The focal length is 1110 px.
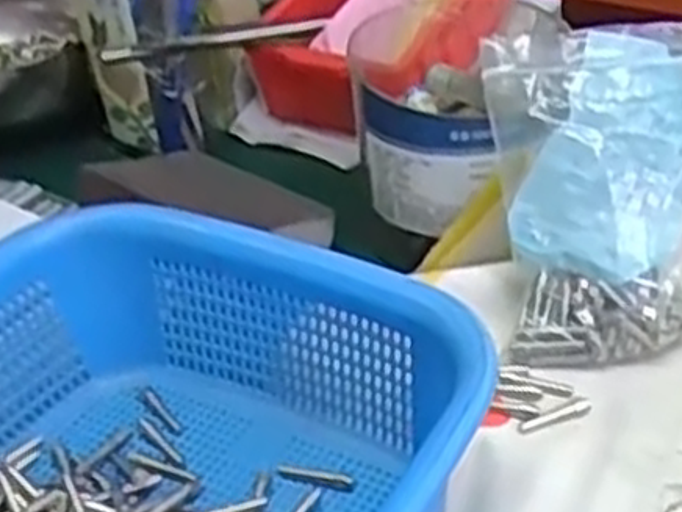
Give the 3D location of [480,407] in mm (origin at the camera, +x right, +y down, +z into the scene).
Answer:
(42, 45, 327)

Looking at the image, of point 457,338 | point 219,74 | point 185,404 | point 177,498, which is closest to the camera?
point 457,338

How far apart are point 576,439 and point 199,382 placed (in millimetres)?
152

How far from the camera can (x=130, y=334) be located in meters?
0.453

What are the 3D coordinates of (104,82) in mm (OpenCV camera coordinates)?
(-119, -87, 585)

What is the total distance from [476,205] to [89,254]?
0.515 feet

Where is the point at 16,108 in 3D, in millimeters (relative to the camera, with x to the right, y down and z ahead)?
(-174, -78, 624)

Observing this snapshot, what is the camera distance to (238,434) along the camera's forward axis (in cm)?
42.8

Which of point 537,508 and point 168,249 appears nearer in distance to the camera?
point 537,508

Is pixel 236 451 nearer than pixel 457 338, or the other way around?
pixel 457 338

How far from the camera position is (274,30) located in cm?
59.4

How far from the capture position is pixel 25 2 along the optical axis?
0.654 meters

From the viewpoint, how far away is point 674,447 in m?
0.397

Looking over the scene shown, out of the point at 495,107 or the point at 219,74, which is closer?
the point at 495,107

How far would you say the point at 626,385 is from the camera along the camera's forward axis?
0.427 meters

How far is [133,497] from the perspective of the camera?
40.2 centimetres

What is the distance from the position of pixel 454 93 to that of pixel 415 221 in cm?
6.5

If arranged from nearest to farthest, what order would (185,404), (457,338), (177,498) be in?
(457,338)
(177,498)
(185,404)

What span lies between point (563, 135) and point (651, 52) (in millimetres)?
48

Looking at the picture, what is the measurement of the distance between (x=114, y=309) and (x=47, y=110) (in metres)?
0.213

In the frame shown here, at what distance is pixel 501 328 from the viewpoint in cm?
45.5

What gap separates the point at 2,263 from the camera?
423 millimetres

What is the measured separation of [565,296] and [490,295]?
1.32 inches
